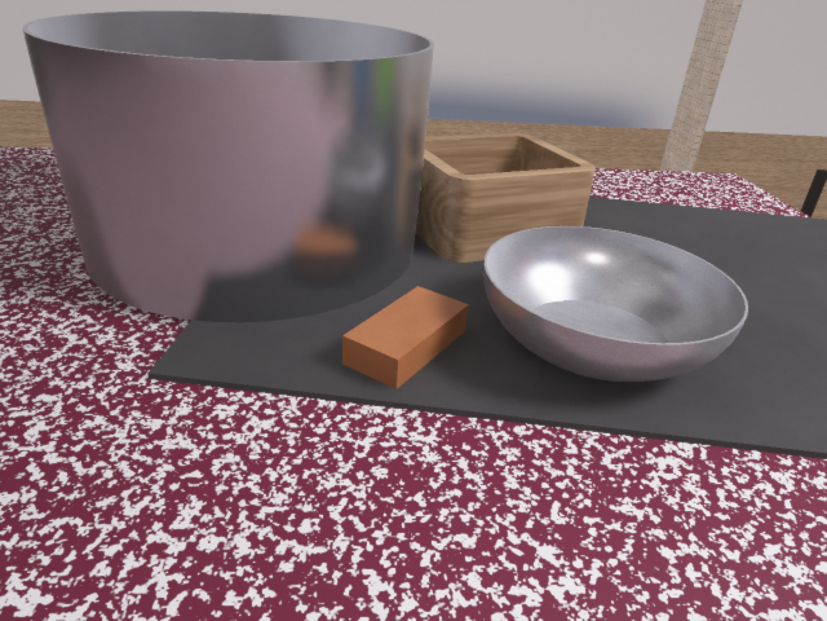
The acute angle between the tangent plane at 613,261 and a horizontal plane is 61°.
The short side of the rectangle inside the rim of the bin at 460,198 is 70 mm.
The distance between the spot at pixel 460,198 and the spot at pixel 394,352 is 124 mm.
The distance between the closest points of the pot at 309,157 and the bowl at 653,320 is 50 mm.
